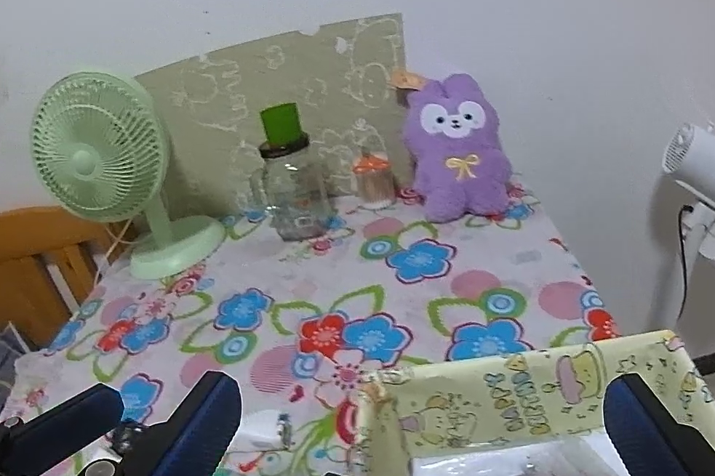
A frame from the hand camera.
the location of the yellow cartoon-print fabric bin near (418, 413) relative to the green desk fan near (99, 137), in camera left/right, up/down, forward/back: 391 mm to the right, 239 mm down and 165 mm back
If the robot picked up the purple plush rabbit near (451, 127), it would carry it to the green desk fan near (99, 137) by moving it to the left in the frame.
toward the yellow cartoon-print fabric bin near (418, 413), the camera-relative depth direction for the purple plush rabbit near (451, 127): closer
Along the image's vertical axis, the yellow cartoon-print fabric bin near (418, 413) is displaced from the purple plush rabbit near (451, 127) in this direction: down.
